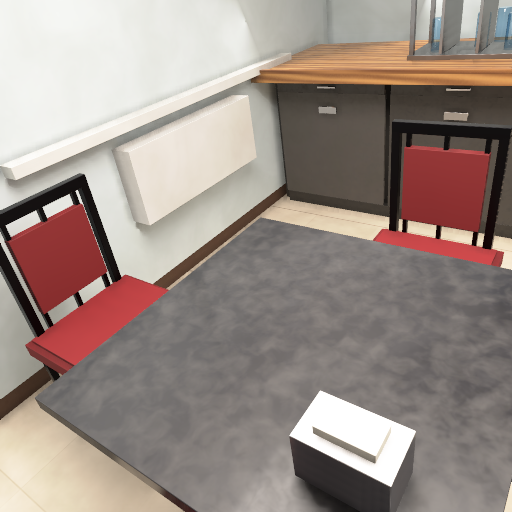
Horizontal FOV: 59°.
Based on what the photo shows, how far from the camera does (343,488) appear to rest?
26.60 inches

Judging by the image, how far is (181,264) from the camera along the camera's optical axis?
8.775 ft

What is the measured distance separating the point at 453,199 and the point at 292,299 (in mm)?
841

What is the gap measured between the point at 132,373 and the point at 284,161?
2.513m

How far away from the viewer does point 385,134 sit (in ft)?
8.969

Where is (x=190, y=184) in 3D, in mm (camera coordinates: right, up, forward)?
(-348, 380, 2416)

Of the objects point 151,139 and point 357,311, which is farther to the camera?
point 151,139

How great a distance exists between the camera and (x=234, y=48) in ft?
8.669

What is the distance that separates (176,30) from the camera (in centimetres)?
226.8

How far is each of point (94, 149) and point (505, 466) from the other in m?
1.910

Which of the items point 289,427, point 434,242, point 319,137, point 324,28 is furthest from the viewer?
point 324,28

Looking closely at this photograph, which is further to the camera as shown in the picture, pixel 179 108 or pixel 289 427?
pixel 179 108

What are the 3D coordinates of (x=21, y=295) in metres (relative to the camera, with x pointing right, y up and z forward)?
(-0.764, -0.129, 1.480)

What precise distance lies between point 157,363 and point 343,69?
6.665ft

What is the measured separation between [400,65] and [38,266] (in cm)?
204.0

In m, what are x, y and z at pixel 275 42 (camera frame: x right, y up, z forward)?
(0.126, 1.385, 2.948)

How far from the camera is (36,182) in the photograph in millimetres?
1852

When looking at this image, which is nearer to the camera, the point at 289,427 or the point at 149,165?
the point at 289,427

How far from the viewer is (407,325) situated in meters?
1.003

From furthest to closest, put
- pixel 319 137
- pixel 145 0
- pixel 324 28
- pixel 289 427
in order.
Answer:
pixel 324 28 > pixel 319 137 > pixel 145 0 > pixel 289 427

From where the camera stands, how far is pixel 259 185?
3.153 m

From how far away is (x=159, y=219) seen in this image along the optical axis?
228.9cm

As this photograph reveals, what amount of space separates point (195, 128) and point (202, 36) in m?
0.512
